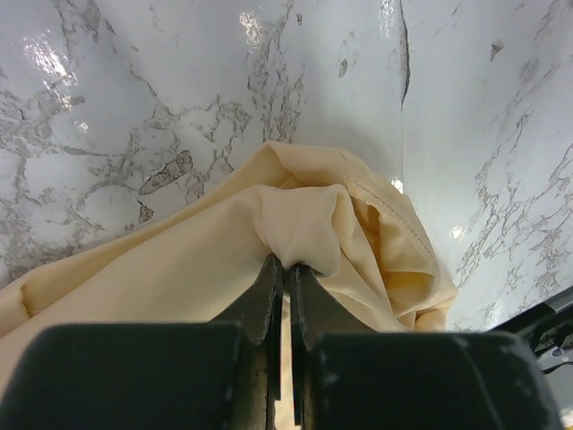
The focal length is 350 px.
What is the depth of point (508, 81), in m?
0.186
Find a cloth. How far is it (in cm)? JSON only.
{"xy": [309, 205], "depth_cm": 13.7}
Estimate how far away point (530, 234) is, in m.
0.287
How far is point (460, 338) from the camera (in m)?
0.033
